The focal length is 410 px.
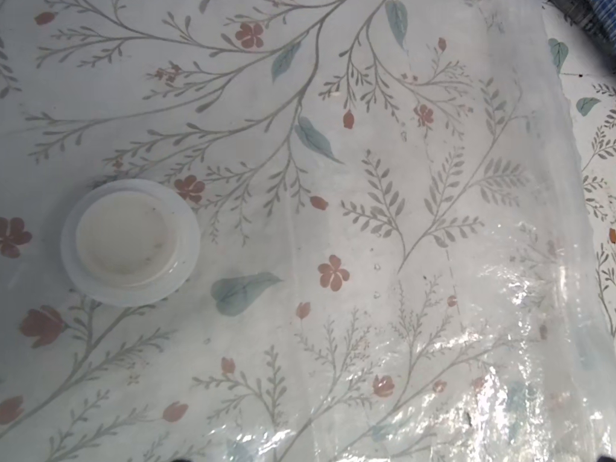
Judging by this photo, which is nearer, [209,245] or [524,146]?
[209,245]

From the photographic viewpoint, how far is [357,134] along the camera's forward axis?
23.4cm

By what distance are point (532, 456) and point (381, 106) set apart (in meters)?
0.205

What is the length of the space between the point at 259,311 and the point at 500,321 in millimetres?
134

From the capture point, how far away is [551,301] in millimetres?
220

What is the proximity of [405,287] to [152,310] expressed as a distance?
0.123 meters

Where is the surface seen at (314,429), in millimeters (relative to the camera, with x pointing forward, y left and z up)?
(196, -5, -90)

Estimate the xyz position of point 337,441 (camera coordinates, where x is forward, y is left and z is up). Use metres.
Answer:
(0.196, -0.016, -0.096)

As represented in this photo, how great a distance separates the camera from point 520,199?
23.3 cm

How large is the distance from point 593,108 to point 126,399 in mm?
323

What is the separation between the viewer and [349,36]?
0.812 ft

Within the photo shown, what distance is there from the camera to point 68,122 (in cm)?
22.0

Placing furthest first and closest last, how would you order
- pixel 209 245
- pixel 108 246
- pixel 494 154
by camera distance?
pixel 494 154 → pixel 209 245 → pixel 108 246

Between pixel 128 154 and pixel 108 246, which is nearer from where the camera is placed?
pixel 108 246

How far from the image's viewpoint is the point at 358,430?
197 millimetres

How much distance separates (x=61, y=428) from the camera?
0.190 meters

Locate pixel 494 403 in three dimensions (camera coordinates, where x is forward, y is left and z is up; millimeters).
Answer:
(204, -103, -89)

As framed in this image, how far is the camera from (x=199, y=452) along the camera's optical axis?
191 mm

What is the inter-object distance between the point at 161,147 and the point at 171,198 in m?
0.033

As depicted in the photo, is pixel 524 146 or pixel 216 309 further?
pixel 524 146

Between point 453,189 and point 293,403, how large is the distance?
141 mm

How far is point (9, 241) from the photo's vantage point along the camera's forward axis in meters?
0.206

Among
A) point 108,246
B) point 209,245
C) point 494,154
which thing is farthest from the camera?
point 494,154
